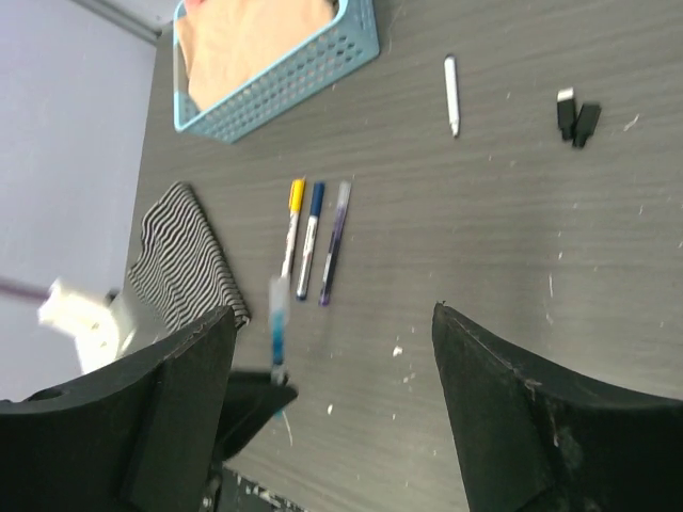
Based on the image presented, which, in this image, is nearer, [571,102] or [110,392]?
[110,392]

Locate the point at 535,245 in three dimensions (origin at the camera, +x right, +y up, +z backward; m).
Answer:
(0.166, 0.013, -0.347)

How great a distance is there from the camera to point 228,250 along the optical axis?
59.5 centimetres

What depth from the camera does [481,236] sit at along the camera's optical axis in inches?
14.79

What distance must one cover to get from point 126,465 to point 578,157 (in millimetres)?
370

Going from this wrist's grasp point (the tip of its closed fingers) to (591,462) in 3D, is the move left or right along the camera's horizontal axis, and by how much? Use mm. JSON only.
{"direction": "right", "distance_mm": 38}

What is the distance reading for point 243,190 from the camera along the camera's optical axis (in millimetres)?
590

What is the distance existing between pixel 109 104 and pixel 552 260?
32.26 inches

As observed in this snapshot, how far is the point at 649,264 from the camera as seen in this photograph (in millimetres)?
298

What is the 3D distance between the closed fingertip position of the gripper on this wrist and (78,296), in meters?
0.168

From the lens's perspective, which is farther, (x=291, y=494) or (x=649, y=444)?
(x=291, y=494)

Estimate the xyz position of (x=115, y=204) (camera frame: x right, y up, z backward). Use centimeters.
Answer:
(-43.0, 11.1, -81.4)

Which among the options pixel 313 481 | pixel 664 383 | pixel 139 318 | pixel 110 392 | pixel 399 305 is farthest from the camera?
pixel 139 318

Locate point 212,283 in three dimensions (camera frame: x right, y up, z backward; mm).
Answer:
(-172, -31, -586)

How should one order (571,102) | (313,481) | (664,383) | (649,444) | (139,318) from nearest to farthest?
(649,444) → (664,383) → (571,102) → (313,481) → (139,318)

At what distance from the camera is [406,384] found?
40.3 centimetres

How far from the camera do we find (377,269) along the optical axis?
440 millimetres

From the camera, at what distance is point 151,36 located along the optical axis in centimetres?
83.7

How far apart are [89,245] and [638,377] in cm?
84.2

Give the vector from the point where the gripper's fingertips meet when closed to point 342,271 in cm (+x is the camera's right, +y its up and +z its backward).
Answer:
(0.9, 0.6, -31.8)

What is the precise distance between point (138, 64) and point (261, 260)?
0.571 m

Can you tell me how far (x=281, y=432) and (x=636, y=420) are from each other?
493 millimetres

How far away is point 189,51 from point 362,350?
47.8 cm

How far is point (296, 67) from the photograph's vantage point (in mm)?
466

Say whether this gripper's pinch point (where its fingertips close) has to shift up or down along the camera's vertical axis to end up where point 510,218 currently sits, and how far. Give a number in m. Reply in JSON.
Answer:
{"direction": "up", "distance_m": 0.055}

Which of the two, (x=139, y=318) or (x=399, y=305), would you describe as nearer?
(x=399, y=305)

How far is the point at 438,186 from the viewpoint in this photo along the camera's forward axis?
0.408 meters
